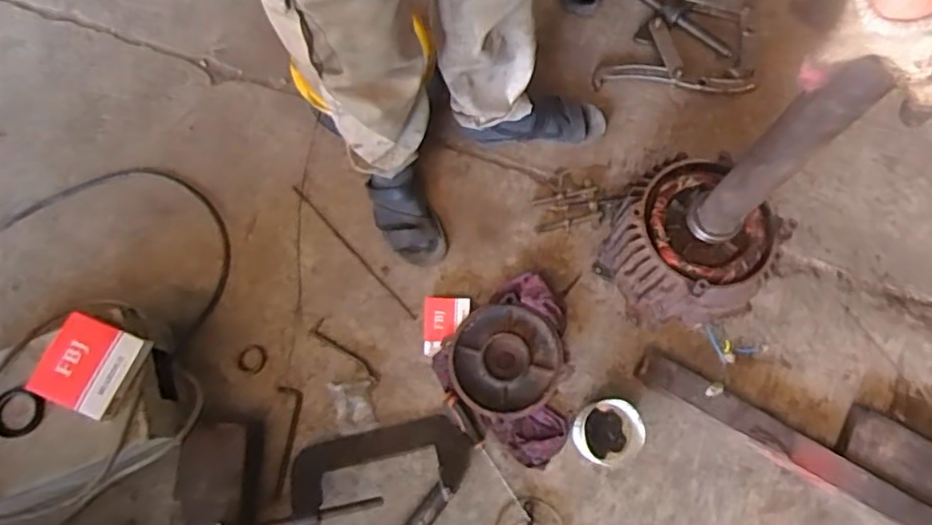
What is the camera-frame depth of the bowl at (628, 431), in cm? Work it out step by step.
Edge pixels: (570, 433), (646, 433)
Physical span across the line of sight ≈ 12.0 cm
Apparent span = 646 - 570 = 76 px
Focal length ≈ 620 px
Depth = focal length * physical span / apparent span = 620 * 12.0 / 76 = 97.9 cm
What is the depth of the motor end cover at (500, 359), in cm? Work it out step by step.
Edge pixels: (449, 359), (564, 359)
Physical span across the line of sight ≈ 19.5 cm
Apparent span = 564 - 449 = 115 px
Depth = focal length * physical span / apparent span = 620 * 19.5 / 115 = 105.1 cm
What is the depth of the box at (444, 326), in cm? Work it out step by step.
Edge pixels: (431, 296), (431, 357)
Physical span across the line of sight ≈ 10.6 cm
Apparent span = 357 - 296 = 61 px
Depth = focal length * physical span / apparent span = 620 * 10.6 / 61 = 107.7 cm
